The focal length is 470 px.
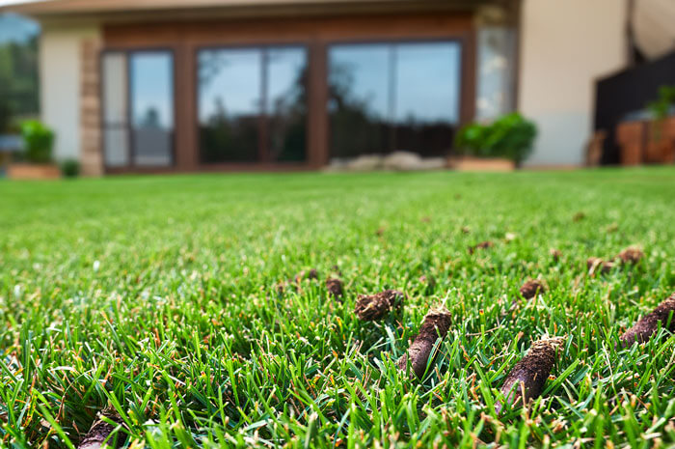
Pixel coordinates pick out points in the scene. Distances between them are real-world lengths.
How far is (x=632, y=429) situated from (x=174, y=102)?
41.4 ft

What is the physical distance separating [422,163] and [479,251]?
963 centimetres

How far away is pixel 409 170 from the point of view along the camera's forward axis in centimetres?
1001

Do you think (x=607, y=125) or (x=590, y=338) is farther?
(x=607, y=125)

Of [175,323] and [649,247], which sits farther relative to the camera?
[649,247]

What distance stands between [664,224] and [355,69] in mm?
10581

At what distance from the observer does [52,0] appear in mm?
11203

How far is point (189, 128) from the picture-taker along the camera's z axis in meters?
11.8

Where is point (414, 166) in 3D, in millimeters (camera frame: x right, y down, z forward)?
(1644, -1241, 10180)

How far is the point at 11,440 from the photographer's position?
0.48 m

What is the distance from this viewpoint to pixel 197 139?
39.1 feet

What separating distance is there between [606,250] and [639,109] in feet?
33.6

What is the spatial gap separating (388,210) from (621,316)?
1569mm

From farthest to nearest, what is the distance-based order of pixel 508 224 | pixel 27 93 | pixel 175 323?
pixel 27 93 → pixel 508 224 → pixel 175 323

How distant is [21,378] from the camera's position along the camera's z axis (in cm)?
60

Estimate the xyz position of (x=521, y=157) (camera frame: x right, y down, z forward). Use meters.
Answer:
(3.82, -1.39, 9.88)

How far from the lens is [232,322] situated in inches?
28.3

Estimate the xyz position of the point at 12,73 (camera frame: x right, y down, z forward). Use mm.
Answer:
(-9206, -4255, 13430)

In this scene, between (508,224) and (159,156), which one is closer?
(508,224)

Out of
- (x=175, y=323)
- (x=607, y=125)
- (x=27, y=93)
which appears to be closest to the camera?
(x=175, y=323)

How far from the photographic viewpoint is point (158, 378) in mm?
567

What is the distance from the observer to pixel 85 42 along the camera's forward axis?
40.0 ft

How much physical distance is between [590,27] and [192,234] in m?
11.8
